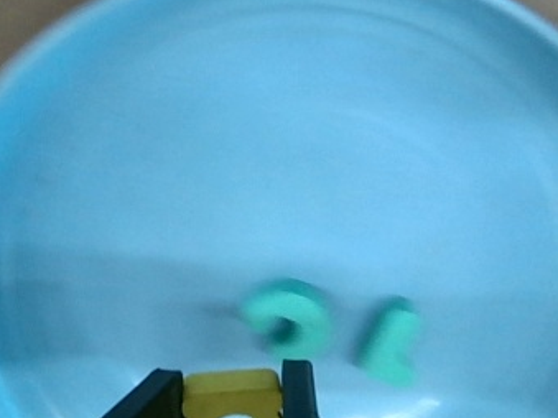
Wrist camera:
Input: What's nearer the camera in this picture, the spot at pixel (501, 384) or the spot at pixel (377, 45)?
Output: the spot at pixel (377, 45)
Input: depth from camera for the spot at pixel (376, 275)
Output: 0.189 metres
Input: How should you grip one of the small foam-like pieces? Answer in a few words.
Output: Gently, by its sides
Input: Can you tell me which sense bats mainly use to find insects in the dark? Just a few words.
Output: Hearing, through echolocation
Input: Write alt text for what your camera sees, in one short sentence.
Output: A gripper holds an object above a round dish with two small pieces lying in it.
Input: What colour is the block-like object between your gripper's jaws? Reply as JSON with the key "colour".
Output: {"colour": "yellow"}
Input: From the camera's point of view, is the blue plate located at (279, 117) more than 0.4 metres away?
Output: no
